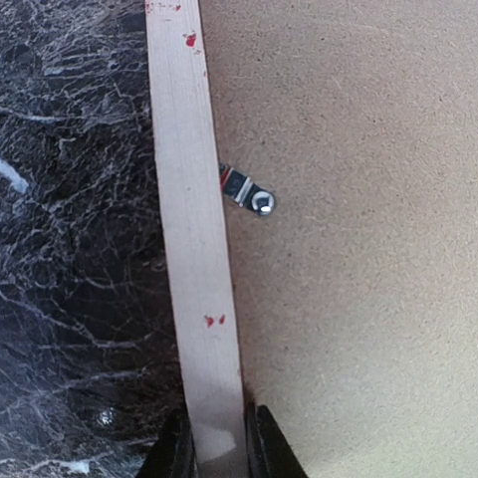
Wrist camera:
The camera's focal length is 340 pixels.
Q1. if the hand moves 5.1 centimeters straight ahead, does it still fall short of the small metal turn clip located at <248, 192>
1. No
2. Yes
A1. 1.

